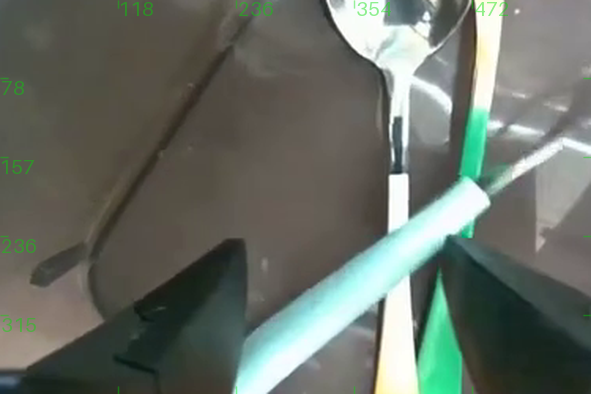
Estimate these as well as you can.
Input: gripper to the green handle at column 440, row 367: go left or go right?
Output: Confirmed: right.
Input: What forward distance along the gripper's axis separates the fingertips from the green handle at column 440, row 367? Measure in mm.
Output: 10 millimetres from the fingertips.
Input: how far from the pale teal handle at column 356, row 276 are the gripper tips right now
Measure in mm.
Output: It measures 8 millimetres.
